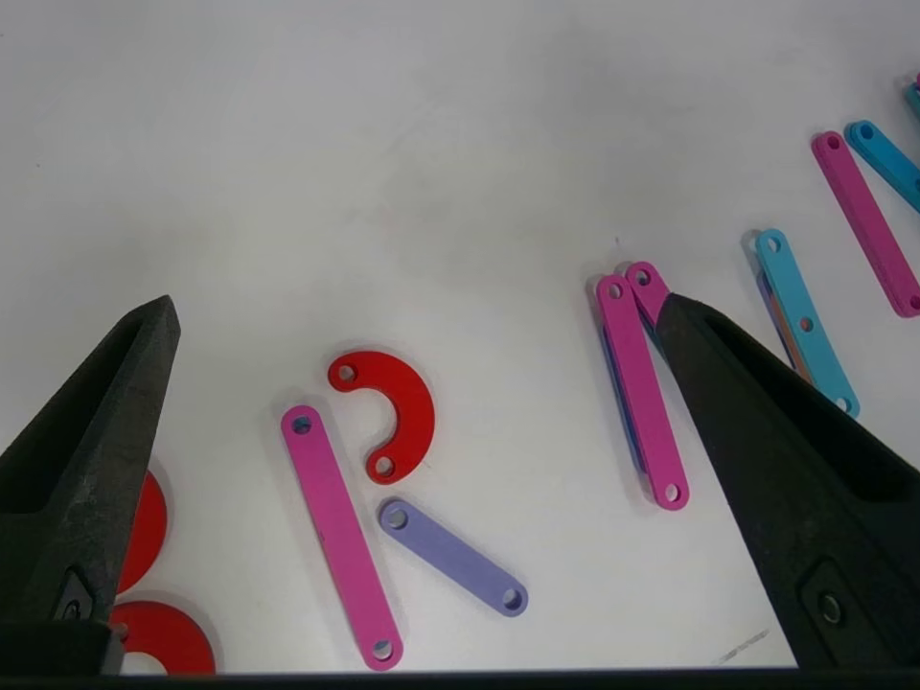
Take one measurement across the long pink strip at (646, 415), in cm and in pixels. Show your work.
Physical size ~ 13.0 cm
Edge pixels: (607, 276), (673, 509)
Apparent size = sqrt((673 - 607)**2 + (509 - 276)**2) = 242 px
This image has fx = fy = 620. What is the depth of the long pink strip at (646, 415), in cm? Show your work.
Depth = focal length * physical size / apparent size = 620 * 13.0 / 242 = 33.3 cm
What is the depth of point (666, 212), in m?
0.365
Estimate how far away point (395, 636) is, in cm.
29.3
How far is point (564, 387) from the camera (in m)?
0.337
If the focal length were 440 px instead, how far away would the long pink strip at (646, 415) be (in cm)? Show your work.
Depth = focal length * physical size / apparent size = 440 * 13.0 / 242 = 23.6 cm
